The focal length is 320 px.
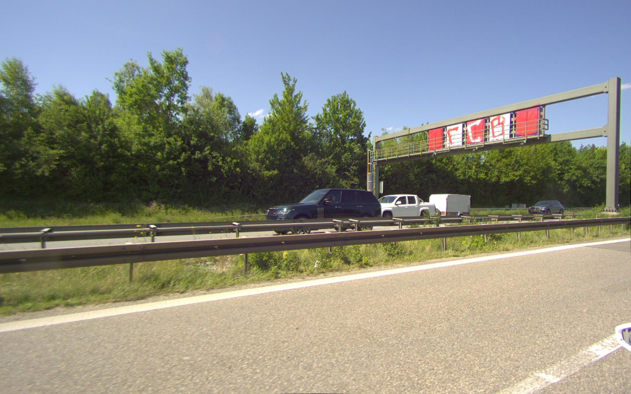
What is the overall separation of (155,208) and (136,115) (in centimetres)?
851

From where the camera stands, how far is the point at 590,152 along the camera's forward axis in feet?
214

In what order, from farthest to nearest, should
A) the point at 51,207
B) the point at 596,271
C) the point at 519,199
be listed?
the point at 519,199, the point at 51,207, the point at 596,271

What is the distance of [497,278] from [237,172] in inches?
1030

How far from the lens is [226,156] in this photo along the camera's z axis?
94.5 ft

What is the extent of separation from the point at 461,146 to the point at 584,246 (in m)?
18.1

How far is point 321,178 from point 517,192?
127 feet

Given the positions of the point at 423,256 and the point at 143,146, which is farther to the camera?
the point at 143,146

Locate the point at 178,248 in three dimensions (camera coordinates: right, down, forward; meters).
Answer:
(-2.39, 0.80, 5.54)

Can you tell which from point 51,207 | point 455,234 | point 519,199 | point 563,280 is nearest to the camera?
point 563,280

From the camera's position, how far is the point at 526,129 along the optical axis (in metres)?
22.3

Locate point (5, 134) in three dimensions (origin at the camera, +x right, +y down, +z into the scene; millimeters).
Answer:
(-21827, -4386, 22614)

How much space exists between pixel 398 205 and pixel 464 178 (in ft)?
119

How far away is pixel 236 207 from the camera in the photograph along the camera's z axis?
95.2 feet

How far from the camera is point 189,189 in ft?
92.8

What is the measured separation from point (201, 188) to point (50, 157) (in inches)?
420

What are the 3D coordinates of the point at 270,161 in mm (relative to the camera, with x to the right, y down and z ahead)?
(-4601, -3524, 31492)

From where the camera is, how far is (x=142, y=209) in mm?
25101

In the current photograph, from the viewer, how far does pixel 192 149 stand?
28287mm

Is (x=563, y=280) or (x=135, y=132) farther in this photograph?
(x=135, y=132)

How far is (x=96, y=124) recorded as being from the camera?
25521mm

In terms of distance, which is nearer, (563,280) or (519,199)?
(563,280)

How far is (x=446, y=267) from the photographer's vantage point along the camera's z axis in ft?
22.3
